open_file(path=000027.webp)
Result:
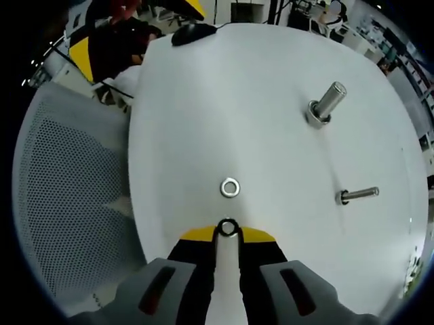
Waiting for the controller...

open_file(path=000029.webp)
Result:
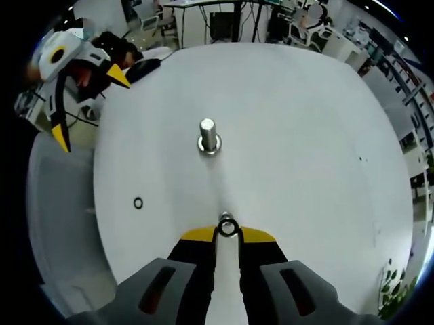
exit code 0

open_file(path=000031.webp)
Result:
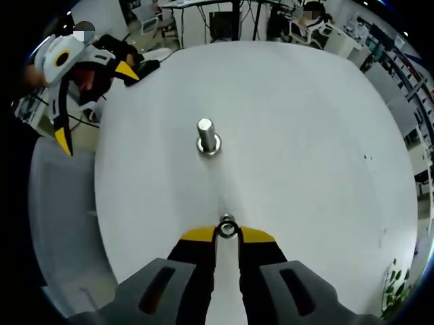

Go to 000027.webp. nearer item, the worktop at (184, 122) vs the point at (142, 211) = The point at (142, 211)
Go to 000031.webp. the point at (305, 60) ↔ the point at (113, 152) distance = 0.581 m
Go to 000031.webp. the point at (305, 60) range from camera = 0.315 m
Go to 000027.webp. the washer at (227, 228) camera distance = 0.125 m
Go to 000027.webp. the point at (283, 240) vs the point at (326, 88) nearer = The point at (283, 240)
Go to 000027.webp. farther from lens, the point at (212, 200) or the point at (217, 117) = The point at (217, 117)
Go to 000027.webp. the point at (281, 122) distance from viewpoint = 0.155 m
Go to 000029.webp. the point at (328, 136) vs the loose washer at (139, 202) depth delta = 0.046 m
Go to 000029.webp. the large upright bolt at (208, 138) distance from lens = 0.174 m
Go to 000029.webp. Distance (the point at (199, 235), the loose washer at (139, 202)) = 0.157 m
